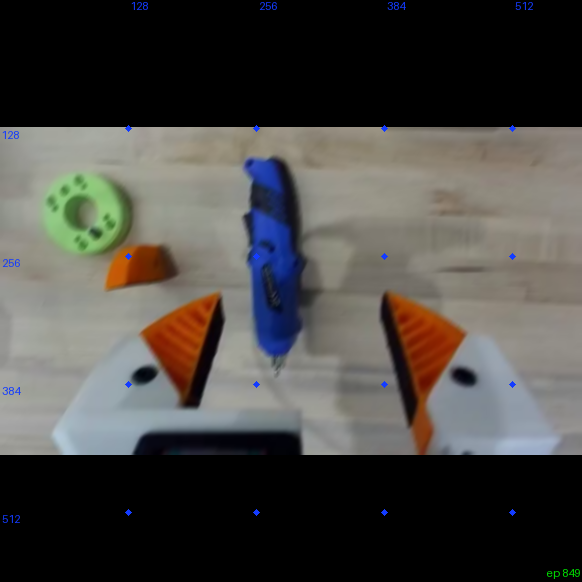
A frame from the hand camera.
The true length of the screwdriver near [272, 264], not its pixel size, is 20 centimeters.
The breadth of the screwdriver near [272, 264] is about 6 centimeters.
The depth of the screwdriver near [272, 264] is 33 centimeters.
